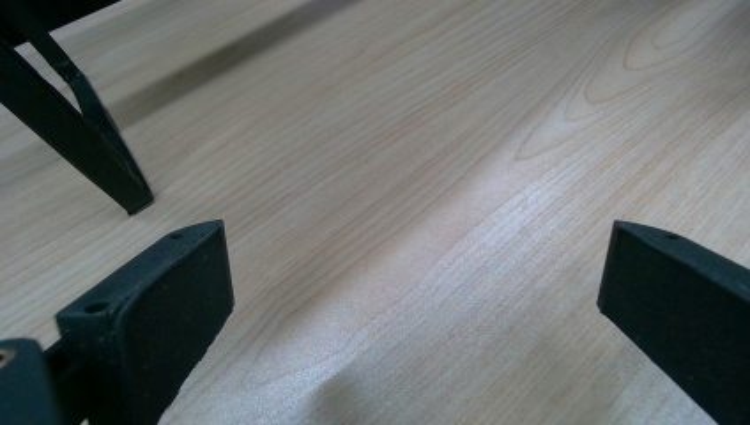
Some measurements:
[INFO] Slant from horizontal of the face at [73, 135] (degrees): 90
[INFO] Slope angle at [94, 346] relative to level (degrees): 48
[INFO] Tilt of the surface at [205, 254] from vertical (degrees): 7
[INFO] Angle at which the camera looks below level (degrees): 49
